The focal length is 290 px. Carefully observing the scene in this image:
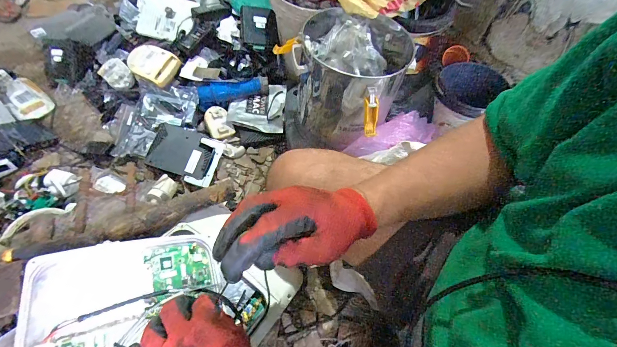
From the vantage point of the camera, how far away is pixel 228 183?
0.935 m

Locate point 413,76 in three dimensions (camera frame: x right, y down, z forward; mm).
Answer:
(377, -347, 1046)

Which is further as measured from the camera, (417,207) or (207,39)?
(207,39)

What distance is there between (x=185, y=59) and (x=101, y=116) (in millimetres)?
353

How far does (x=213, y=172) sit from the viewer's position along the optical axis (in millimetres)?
910

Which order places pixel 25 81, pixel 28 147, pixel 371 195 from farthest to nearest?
pixel 25 81 → pixel 28 147 → pixel 371 195

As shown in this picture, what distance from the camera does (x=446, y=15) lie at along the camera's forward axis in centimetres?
100.2

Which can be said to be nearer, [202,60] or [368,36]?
[368,36]

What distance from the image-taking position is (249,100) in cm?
102.9

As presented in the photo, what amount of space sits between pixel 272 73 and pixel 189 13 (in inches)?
13.61

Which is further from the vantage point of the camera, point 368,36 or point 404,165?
point 368,36

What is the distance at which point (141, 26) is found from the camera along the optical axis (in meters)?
1.024

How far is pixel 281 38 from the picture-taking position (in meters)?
1.024

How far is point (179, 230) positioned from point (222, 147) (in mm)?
507

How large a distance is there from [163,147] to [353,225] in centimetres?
80.5

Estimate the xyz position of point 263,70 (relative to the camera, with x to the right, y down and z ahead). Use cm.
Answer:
(-17.2, -39.4, 111.7)

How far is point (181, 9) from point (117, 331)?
1.055 meters

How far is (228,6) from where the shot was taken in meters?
1.078

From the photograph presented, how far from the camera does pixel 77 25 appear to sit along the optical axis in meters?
1.057

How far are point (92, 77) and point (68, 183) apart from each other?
454 mm

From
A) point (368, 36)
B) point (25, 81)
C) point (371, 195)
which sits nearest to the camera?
point (371, 195)

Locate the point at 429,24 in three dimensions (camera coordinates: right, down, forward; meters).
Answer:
(0.397, -0.489, 0.961)

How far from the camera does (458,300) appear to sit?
287 mm
